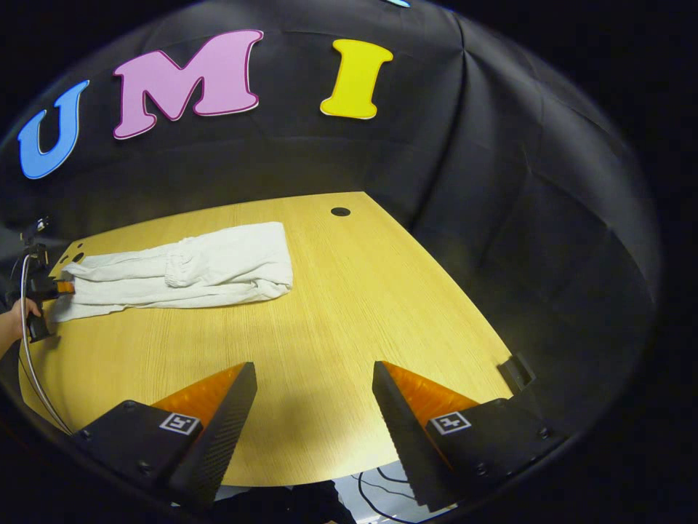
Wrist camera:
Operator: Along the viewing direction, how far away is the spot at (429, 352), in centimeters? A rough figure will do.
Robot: 33 cm
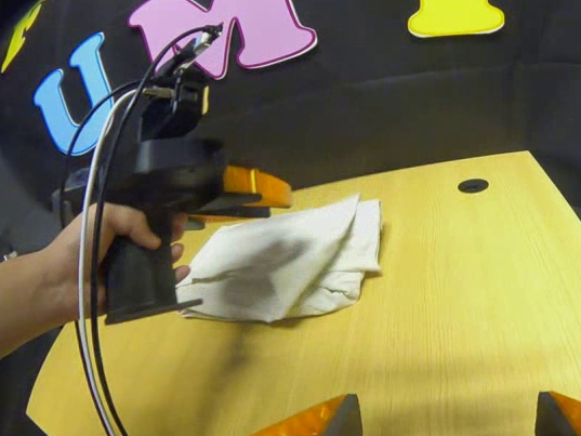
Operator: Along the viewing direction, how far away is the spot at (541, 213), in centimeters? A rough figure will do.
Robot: 40 cm
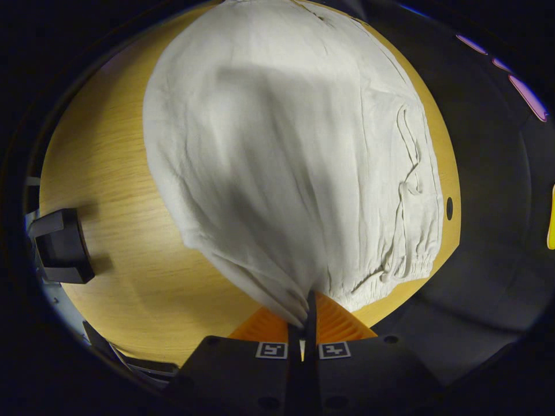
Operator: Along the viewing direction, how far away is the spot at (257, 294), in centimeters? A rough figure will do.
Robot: 12 cm
